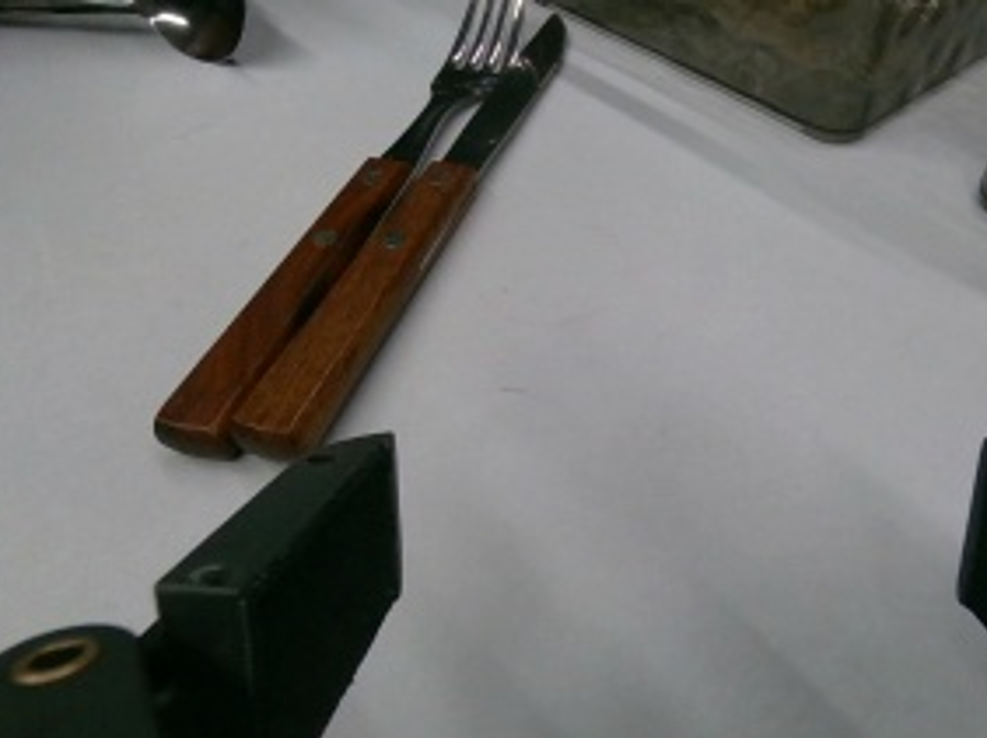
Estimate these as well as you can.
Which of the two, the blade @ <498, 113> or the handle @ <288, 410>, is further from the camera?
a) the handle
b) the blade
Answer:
b)
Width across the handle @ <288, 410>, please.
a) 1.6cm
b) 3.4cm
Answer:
a)
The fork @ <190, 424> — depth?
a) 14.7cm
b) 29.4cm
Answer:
a)
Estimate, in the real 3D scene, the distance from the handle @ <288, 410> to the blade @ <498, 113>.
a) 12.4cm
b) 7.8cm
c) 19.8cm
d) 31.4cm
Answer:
a)
